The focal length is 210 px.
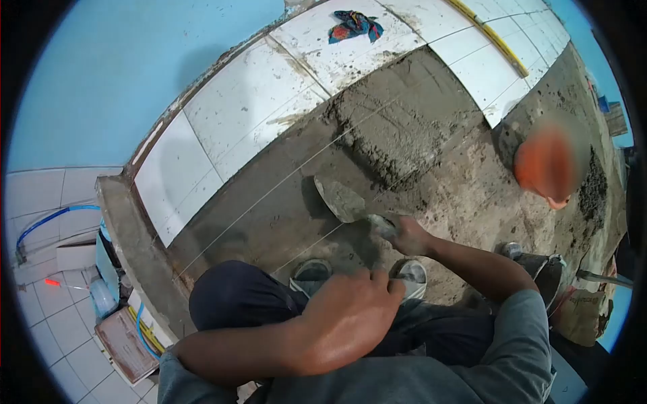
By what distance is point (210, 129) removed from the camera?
553mm

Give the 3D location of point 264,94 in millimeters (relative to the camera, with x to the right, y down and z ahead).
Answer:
(-178, -320, 530)

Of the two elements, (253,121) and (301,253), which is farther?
(301,253)

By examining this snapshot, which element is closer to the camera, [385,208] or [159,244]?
[385,208]

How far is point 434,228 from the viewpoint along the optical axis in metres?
0.573

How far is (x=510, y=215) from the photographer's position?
1.752 feet

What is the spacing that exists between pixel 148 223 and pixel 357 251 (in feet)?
2.788

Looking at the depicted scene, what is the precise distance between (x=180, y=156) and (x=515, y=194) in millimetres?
1202

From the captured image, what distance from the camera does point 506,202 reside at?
1.744ft

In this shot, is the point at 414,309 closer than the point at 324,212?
Yes

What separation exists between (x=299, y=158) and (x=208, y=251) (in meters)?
0.453

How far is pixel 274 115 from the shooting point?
0.532 m

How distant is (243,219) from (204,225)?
0.148 meters

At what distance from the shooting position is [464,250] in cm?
32.7

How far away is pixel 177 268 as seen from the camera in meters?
0.668

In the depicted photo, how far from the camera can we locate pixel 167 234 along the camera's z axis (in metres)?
0.604

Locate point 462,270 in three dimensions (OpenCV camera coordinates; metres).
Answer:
(0.268, 0.129, 0.325)

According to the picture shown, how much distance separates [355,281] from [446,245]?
0.842 ft

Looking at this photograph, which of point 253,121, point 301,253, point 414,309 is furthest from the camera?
point 301,253

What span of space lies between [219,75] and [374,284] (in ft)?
2.417

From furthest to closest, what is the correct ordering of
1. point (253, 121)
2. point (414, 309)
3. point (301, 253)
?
point (301, 253), point (253, 121), point (414, 309)

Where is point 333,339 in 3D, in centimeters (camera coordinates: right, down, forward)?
(0.8, 12.3, 15.9)

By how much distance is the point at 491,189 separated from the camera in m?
0.539
